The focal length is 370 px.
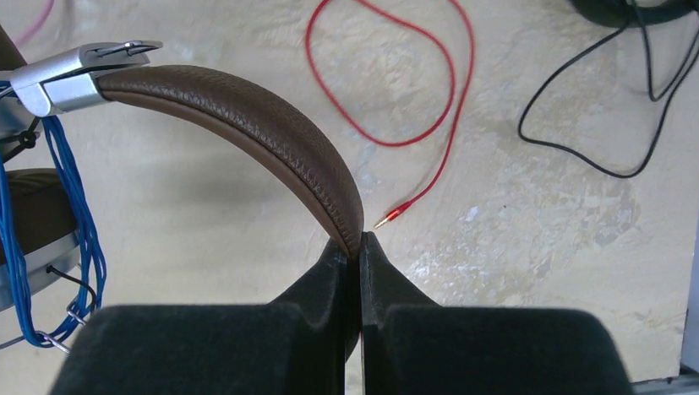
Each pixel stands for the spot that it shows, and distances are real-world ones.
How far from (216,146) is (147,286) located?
5.36 inches

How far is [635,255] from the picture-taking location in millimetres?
367

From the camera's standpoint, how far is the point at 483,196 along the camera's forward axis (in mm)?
338

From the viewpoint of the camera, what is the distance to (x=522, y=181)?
340 millimetres

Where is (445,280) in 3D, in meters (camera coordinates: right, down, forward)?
(0.092, 0.080, 0.348)

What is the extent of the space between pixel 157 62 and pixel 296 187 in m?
0.246

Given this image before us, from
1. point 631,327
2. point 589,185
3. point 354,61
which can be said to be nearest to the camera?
point 354,61

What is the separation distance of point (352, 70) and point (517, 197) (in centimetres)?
19.2

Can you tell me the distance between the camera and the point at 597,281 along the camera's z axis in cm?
36.7

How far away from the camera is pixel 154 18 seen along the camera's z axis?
0.284 meters

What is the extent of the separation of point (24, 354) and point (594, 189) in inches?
21.10

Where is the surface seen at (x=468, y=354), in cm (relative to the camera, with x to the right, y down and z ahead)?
(1.0, 1.4, 3.1)

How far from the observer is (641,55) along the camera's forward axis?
1.089 ft

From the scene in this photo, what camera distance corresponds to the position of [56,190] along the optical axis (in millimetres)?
151

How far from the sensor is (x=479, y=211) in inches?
13.38

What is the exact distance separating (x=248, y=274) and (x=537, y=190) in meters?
0.279

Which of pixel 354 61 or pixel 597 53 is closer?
pixel 354 61

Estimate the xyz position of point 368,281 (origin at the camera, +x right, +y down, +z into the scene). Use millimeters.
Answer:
(5, 21, 92)

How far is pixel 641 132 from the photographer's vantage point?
0.344 m

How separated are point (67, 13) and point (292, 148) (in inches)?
11.21

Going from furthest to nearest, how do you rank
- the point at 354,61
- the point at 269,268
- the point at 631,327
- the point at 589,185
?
the point at 631,327 → the point at 589,185 → the point at 269,268 → the point at 354,61

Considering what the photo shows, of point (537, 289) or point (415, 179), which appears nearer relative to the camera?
point (415, 179)

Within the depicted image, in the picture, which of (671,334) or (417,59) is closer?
(417,59)
